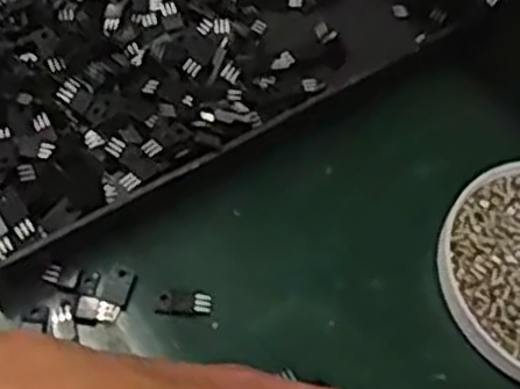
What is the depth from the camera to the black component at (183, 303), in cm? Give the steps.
Edge pixels: (155, 303), (213, 305)
Physical span parallel to the image plane: about 2.3 cm
Apparent span = sqrt((213 - 155)^2 + (305 - 303)^2) = 58 px
Focal length: about 860 px
Distance = focal length * physical span / apparent span = 860 * 2.3 / 58 = 34.1 cm
